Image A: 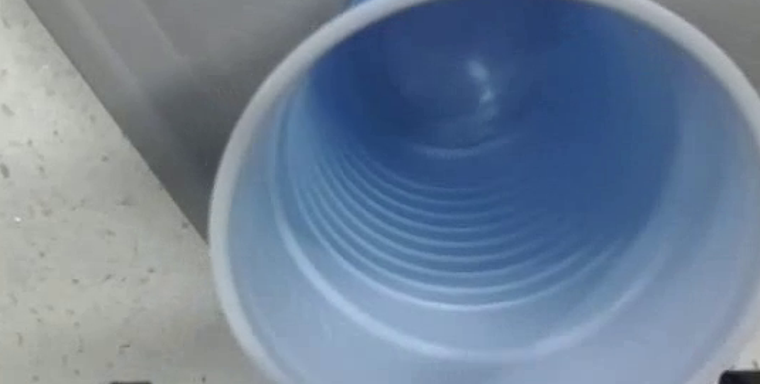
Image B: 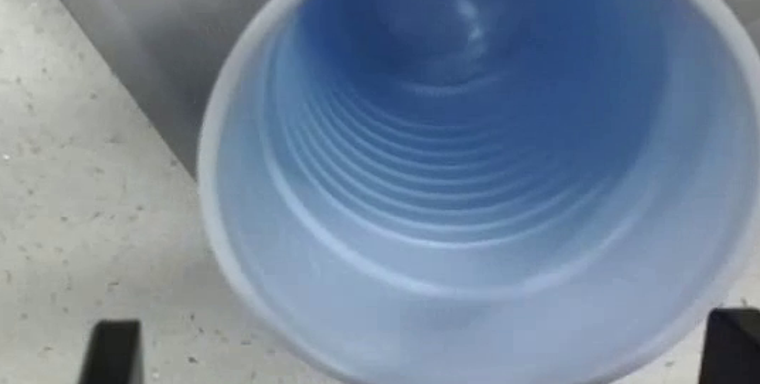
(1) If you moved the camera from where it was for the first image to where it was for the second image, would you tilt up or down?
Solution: Down.
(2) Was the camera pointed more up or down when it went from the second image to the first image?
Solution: Up.
